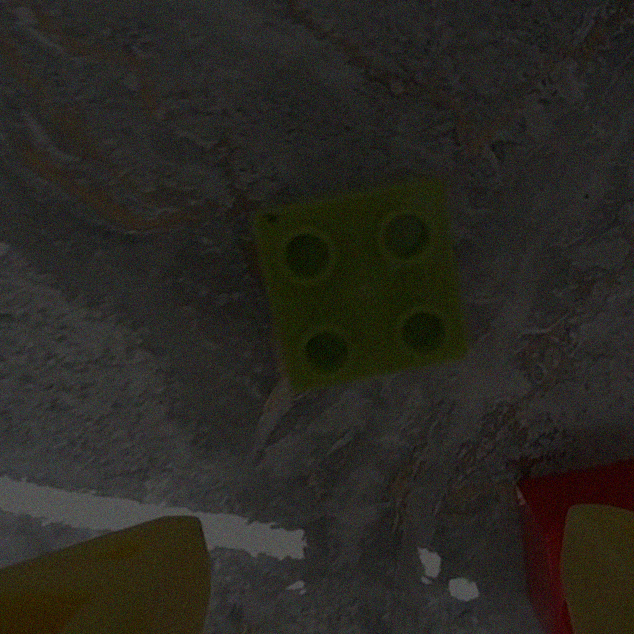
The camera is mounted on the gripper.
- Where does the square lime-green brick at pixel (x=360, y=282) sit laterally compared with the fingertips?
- Left by 0.4 centimetres.
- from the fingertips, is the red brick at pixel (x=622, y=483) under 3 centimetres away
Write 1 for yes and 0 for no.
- 0
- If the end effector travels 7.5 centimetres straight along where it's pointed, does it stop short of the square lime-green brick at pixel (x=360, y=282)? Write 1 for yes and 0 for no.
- 0
